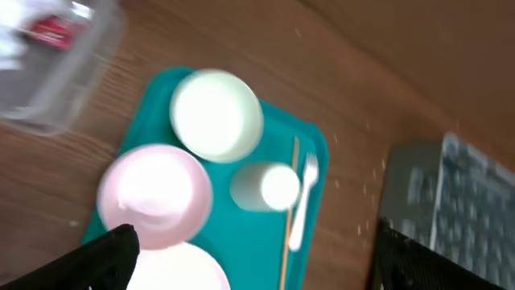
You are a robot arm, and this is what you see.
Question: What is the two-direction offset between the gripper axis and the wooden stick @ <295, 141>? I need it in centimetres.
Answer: Right 6.2 centimeters and down 11.4 centimeters

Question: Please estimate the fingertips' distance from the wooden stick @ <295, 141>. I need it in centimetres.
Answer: Around 35.1 centimeters

